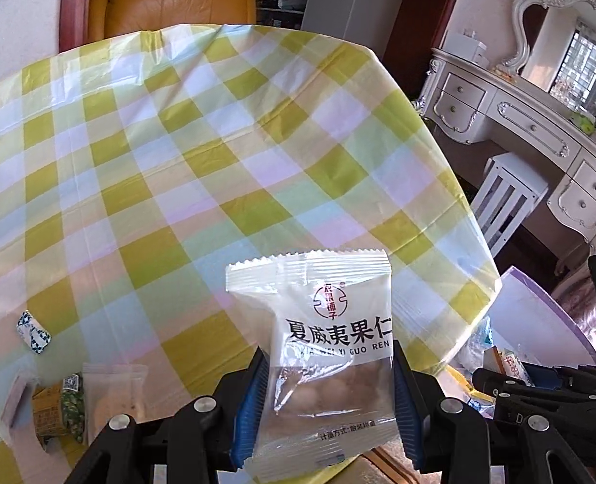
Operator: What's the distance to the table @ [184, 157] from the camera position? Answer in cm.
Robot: I'd estimate 35.0 cm.
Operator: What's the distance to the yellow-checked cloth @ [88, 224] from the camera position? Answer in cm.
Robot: I'd estimate 26.4 cm.
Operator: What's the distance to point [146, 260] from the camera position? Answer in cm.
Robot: I'd estimate 24.4 cm.
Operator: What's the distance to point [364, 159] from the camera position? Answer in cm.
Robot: I'd estimate 34.4 cm.
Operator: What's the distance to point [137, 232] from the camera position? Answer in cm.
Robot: I'd estimate 26.5 cm.
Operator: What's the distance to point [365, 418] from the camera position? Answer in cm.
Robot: I'd estimate 9.1 cm.
